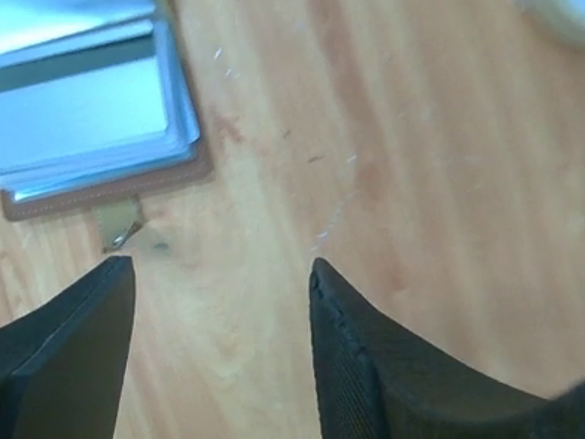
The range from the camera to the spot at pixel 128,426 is 13 in.
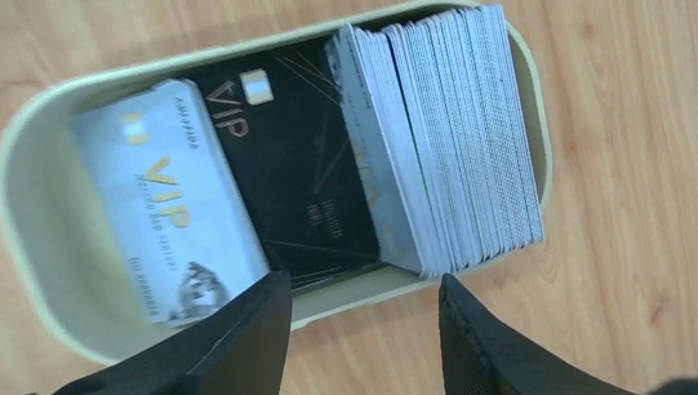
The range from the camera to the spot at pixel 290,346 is 10 in.
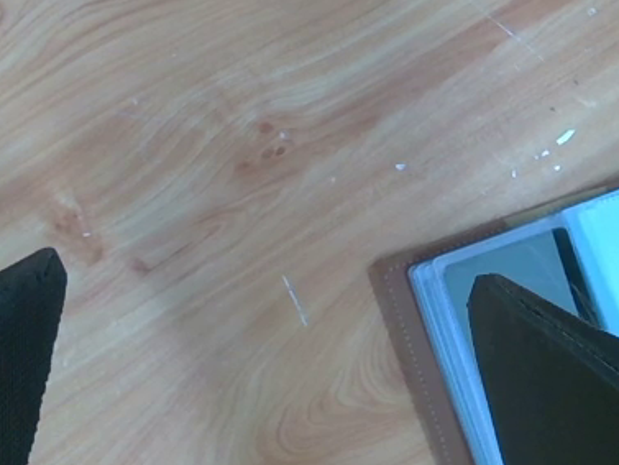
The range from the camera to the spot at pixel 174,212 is 12 in.
